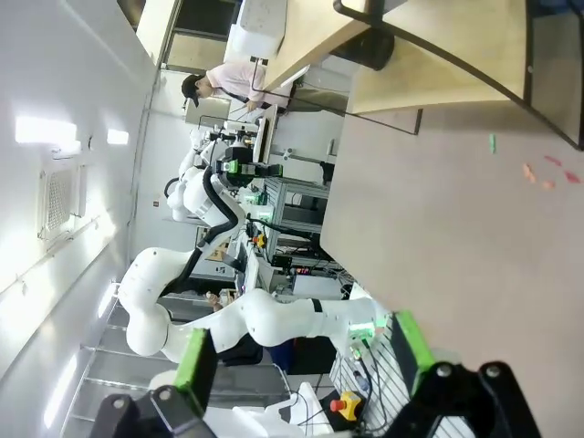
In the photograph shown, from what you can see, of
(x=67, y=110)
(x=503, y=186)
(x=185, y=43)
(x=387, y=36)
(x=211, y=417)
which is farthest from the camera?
(x=185, y=43)

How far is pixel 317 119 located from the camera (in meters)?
3.522

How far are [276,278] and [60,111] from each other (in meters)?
2.307

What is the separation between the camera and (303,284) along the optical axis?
96.98 inches

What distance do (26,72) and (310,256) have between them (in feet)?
8.362

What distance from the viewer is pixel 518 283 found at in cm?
38.1

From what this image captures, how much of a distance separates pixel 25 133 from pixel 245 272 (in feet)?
6.778

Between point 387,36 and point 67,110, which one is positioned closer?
point 387,36

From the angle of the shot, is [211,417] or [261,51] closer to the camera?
[261,51]

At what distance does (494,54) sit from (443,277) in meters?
0.388

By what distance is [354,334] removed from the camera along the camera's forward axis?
92.1cm

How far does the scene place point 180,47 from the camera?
433.7cm

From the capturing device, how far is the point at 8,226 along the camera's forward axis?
64.96 inches

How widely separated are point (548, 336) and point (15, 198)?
2685 mm

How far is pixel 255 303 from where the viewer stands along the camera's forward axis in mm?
890

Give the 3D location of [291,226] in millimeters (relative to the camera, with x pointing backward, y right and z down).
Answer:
(-2318, -7, 6)

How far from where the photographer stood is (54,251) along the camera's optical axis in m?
2.360

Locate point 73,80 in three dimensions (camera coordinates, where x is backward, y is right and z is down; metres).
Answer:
(-2.194, -1.888, -1.251)

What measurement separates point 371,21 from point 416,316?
54.6 centimetres

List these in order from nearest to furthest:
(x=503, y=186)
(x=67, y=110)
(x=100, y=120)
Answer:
1. (x=503, y=186)
2. (x=67, y=110)
3. (x=100, y=120)

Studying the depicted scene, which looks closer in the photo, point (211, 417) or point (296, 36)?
point (296, 36)

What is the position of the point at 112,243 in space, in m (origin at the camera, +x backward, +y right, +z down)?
(-4.135, -2.518, 0.242)

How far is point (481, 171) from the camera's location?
0.475m
